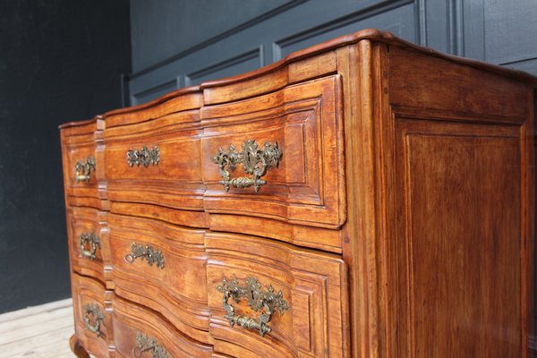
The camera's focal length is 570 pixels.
### Find out if the brass hardware at (253, 302) is farther than 0.61 metres from the camera
Answer yes or no.
Yes.

### Am I right that the point at (475, 261) is closer to the camera than the point at (318, 302), or not? Answer yes or no.
No.

### I'd like the distance from the camera to the point at (291, 136). Give it in metres. Digits only.
0.936

### Depth to the point at (426, 278), please. Give it in metres. Digits only.
0.946

### Please determine how far apart the brass hardware at (253, 302) and the point at (318, 302) are. Give it in metres. Digits only.
0.184

